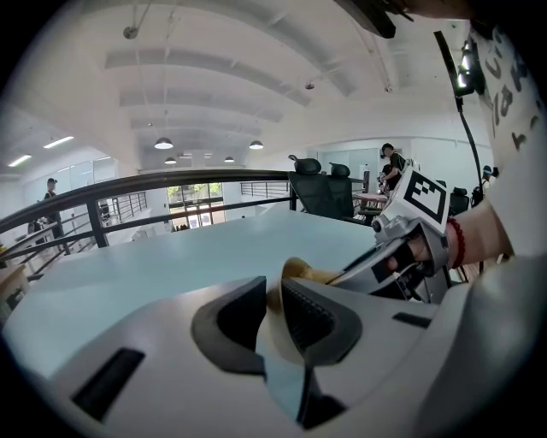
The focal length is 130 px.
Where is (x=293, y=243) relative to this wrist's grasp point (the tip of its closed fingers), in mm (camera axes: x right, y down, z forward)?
(56, 31, 277)

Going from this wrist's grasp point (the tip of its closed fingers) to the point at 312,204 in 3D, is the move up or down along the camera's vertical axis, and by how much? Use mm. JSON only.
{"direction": "up", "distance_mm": 139}

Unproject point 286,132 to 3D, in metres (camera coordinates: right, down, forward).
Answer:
(0.554, -3.313, 4.563)

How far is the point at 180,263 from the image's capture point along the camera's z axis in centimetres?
27.8

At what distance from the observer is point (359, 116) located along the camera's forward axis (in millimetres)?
2625

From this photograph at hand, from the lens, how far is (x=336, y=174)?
1.315 metres

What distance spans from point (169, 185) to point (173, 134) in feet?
17.986

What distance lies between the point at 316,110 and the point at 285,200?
4284mm

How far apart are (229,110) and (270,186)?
11.313 feet

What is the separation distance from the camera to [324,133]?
3564 millimetres

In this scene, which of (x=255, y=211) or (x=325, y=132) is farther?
(x=255, y=211)

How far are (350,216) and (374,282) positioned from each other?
1504 mm

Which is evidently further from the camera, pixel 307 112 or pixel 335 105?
pixel 307 112

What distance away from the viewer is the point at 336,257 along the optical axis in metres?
0.297

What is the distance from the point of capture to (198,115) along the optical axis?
3329 millimetres

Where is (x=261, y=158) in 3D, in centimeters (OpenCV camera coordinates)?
(-52.1, -277.4, 593.0)

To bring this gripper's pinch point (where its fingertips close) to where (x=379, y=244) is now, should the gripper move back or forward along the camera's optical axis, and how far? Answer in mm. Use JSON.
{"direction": "forward", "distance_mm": 44}

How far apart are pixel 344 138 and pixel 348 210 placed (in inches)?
121.78

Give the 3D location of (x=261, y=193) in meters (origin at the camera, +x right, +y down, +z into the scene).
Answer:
(-0.551, -1.051, 6.032)

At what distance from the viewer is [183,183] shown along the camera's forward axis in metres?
0.602

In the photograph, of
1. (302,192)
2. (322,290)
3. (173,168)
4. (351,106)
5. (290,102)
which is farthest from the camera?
(173,168)

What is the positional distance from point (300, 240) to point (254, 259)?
0.167 meters

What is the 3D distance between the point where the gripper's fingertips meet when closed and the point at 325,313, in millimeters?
57

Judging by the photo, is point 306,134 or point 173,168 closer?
point 306,134

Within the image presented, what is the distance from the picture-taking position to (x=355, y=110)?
264.1 centimetres

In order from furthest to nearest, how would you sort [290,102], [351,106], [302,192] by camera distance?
[290,102], [351,106], [302,192]

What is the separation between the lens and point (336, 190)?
4.205 feet
